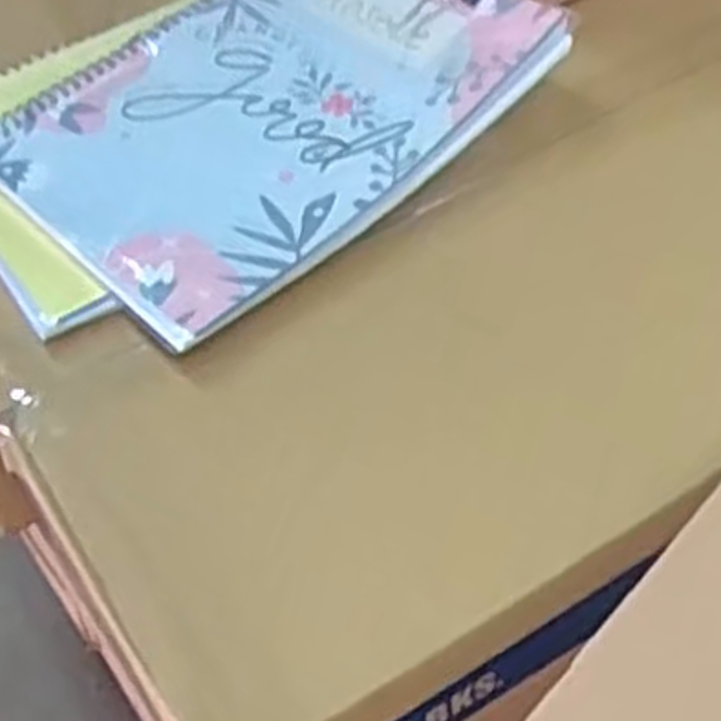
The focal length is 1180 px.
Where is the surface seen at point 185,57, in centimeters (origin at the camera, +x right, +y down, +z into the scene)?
(-7.8, -13.6, 53.9)

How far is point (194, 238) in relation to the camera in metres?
0.469

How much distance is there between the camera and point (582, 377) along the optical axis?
18.07 inches

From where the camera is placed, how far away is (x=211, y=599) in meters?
0.397

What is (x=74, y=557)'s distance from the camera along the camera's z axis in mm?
406

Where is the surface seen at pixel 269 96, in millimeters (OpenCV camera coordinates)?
(-39, -115, 519)

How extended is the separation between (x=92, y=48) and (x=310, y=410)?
0.742 feet

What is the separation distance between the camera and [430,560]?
41.6 cm

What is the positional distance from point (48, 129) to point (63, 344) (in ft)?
0.352

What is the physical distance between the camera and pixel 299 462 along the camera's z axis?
1.427ft

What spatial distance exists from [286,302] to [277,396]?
0.039m

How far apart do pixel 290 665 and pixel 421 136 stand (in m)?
0.224

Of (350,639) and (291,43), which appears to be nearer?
(350,639)

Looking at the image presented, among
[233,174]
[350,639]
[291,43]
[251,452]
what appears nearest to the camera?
[350,639]

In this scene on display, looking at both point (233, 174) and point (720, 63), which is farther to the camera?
point (720, 63)

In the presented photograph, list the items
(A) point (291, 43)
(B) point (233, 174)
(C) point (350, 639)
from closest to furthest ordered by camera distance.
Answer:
(C) point (350, 639) < (B) point (233, 174) < (A) point (291, 43)

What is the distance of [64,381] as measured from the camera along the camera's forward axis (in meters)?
0.455

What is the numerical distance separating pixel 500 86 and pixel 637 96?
7.7 centimetres

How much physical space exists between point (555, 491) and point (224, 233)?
0.164m

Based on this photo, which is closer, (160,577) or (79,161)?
(160,577)

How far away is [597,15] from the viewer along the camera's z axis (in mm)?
560

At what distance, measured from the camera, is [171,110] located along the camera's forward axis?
520mm

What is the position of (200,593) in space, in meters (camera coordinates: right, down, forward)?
(-0.053, 0.078, 0.397)
